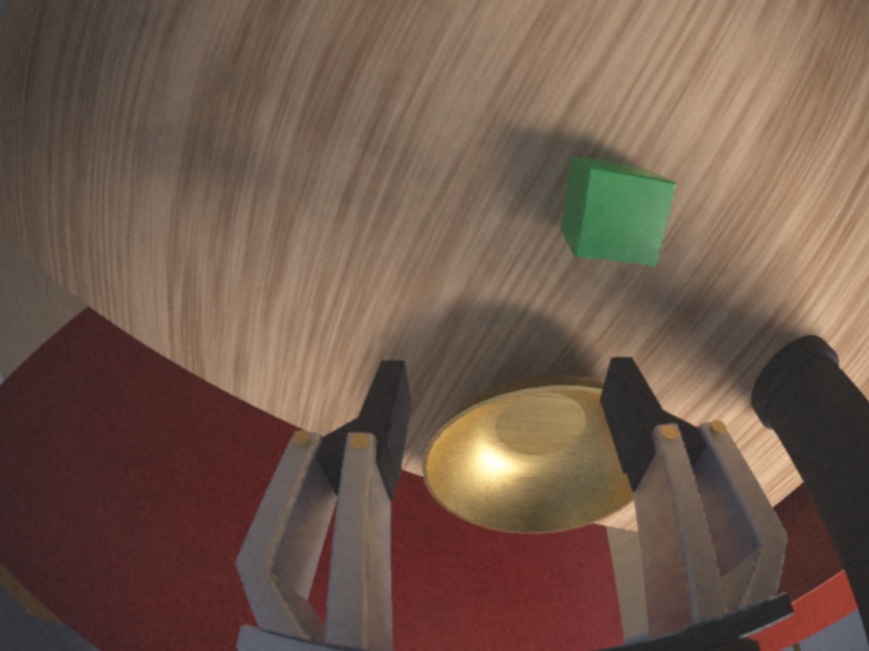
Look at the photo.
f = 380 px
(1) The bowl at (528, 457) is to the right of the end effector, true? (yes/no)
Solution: Yes
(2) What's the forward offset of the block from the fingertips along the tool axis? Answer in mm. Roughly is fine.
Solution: The approach depth from the fingertips to the block is about 65 millimetres.
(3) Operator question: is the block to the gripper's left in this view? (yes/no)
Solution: No
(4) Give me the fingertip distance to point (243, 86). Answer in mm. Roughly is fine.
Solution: The gap from the gripper tips to point (243, 86) is around 211 millimetres.
